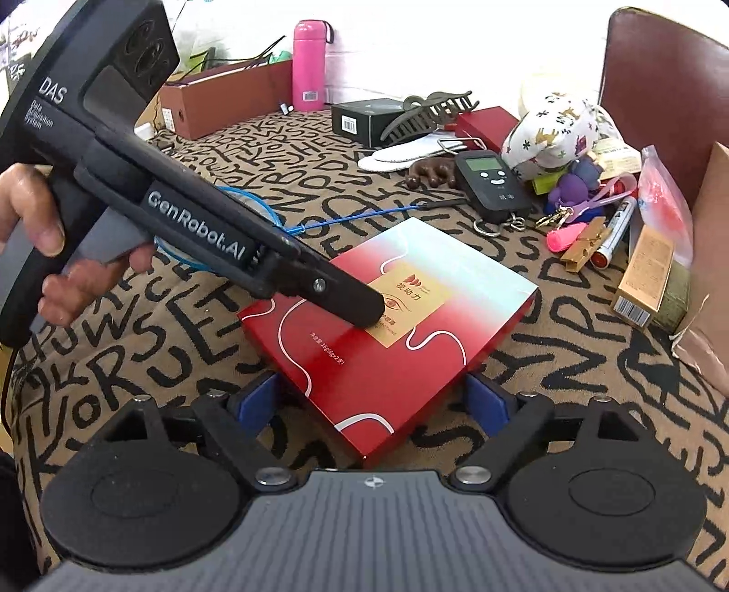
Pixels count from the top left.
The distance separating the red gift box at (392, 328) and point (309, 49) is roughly 62.1 cm.
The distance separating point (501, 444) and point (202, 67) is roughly 115.0 cm.
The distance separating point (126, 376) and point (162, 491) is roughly 15.0 cm.
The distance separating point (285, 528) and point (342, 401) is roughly 7.8 cm.
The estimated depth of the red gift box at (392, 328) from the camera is 14.6 cm.
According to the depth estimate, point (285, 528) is 4.3 cm from the camera.
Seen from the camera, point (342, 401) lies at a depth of 12.1 cm.
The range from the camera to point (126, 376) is 15.3 cm.
